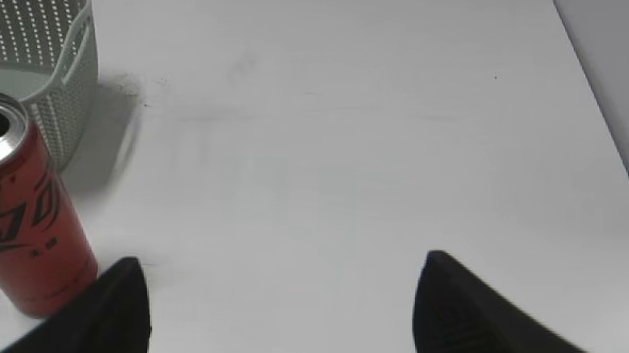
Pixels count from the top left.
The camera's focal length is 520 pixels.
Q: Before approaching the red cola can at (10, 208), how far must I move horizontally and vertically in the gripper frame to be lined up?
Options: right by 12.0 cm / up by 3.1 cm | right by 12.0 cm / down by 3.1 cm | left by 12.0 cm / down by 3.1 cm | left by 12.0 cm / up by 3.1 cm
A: left by 12.0 cm / down by 3.1 cm
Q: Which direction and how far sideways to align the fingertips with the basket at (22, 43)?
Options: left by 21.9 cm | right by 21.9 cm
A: left by 21.9 cm
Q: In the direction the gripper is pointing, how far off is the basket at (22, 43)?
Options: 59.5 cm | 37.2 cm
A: 37.2 cm
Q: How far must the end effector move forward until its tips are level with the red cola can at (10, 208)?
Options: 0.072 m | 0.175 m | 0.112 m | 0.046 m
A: 0.112 m
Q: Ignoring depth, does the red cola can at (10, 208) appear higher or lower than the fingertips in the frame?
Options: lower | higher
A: higher
